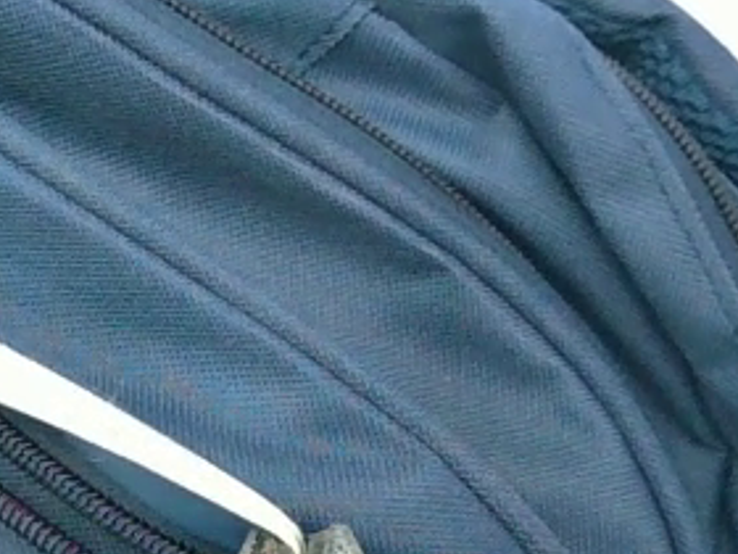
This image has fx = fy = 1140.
- How much distance separates the camera from point (304,547)? No need to be exact.
- 14 centimetres from the camera.
- 9.2 centimetres: is point (188,175) farther than that from the camera?
- Yep
- Checking: how far is point (504,323) from point (217,259)? No need to be exact.
- Roughly 5 centimetres in a straight line.
- At what distance from the camera does point (293,251) appear? No need to be exact.
- Roughly 19 centimetres.
- At what distance from the camera does point (649,38) appear? No need to be exact.
- It's roughly 21 centimetres from the lens.
- Could you estimate how far point (14,178) is from the camera? No need to be exact.
- The depth is 17 centimetres.
- does point (217,259) exceed 7.9 centimetres in distance from the camera
- Yep
